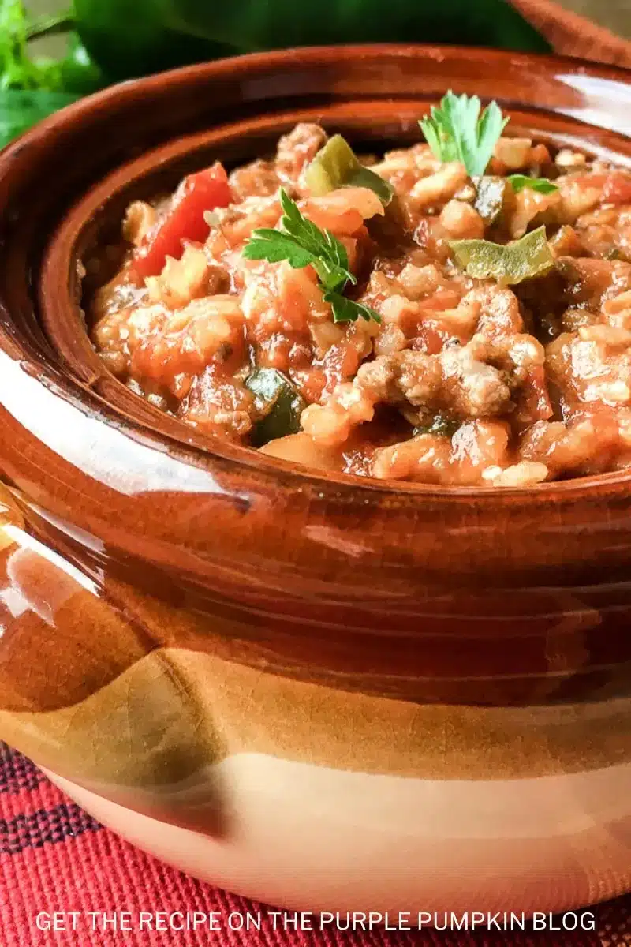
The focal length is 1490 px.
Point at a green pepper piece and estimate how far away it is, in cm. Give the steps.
Pixel: (505, 257)
Edge pixels: (455, 259), (553, 256)
Span in pixels = √((553 - 455)² + (259 - 256)²) = 98 px
Physical span ≈ 1.6 cm
Depth = focal length · physical span / span in pixels = 1490 · 1.6 / 98 = 24.3 cm
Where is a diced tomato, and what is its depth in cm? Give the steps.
Pixel: (183, 219)
Edge pixels: (137, 275), (224, 170)
Span in pixels = √((224 - 137)² + (275 - 170)²) = 136 px
Physical span ≈ 2.5 cm
Depth = focal length · physical span / span in pixels = 1490 · 2.5 / 136 = 27.4 cm
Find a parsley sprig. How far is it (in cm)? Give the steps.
Pixel: (311, 254)
Edge pixels: (259, 227), (380, 321)
Span in pixels = √((380 - 259)² + (321 - 227)²) = 153 px
Physical span ≈ 2.4 cm
Depth = focal length · physical span / span in pixels = 1490 · 2.4 / 153 = 23.4 cm
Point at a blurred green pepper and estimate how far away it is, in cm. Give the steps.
Pixel: (274, 406)
Edge pixels: (270, 368), (276, 437)
Span in pixels = √((276 - 270)² + (437 - 368)²) = 69 px
Physical span ≈ 1.1 cm
Depth = focal length · physical span / span in pixels = 1490 · 1.1 / 69 = 23.8 cm
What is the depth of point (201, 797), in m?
0.207
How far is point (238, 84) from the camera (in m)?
0.306
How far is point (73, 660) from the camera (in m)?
0.206
